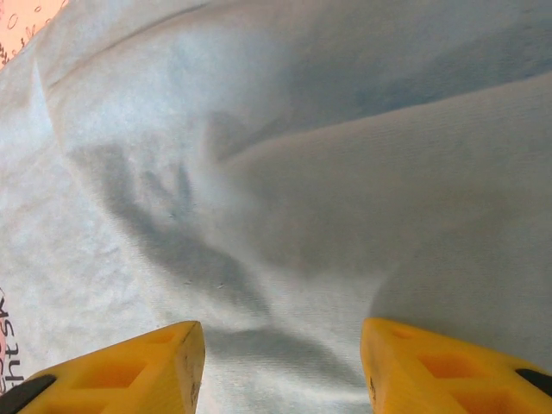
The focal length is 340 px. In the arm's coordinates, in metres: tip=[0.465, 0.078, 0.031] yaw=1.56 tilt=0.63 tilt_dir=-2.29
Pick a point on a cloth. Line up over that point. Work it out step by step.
Cloth: pixel (277, 172)
Where the gripper would land: (305, 317)
Gap right in the image ≈ -0.008 m
Gap up in the image ≈ 0.045 m
Image right, in the arm's axes = (cos(yaw), sin(yaw)) = (cos(1.56), sin(1.56)) = (0.011, 1.000)
Image up, in the arm's axes = (-sin(yaw), cos(yaw)) = (-1.000, 0.011)
Move = gap right × image right + gap up × image up = -0.008 × (0.011, 1.000) + 0.045 × (-1.000, 0.011) = (-0.045, -0.008) m
Target = tip + move = (0.465, 0.078) + (-0.045, -0.008) = (0.420, 0.070) m
Distance to move = √((-0.045)² + (-0.008)²) = 0.046 m
Lined up before moving (within 0.02 m)? 0.046 ≥ 0.02, so no
